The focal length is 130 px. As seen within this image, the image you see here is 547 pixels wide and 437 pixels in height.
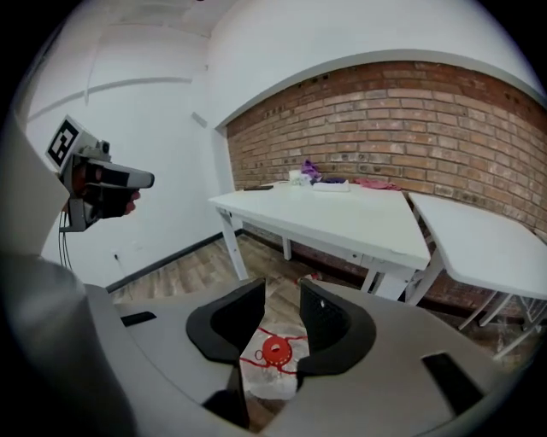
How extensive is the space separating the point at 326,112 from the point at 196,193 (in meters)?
1.48

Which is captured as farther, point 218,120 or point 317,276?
point 218,120

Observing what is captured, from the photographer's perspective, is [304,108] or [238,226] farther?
[238,226]

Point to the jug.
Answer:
(268, 363)

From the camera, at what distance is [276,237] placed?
1.33 m

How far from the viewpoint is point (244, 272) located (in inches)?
32.80

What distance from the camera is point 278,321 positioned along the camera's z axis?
2.254ft

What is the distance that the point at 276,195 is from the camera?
52.1cm

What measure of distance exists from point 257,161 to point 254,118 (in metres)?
0.40

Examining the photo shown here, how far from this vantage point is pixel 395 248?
14.9 centimetres

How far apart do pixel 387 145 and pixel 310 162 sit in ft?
1.40

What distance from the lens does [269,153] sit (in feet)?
3.29

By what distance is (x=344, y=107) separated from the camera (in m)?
0.53

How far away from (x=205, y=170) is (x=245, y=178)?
51.6 cm

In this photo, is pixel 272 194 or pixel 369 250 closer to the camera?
pixel 369 250

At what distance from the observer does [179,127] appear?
1.01 m

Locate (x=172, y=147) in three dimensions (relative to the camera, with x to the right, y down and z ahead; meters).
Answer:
(-1.133, -0.743, 1.021)

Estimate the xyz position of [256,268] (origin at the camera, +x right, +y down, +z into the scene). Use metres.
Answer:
(-0.220, 0.483, 1.165)
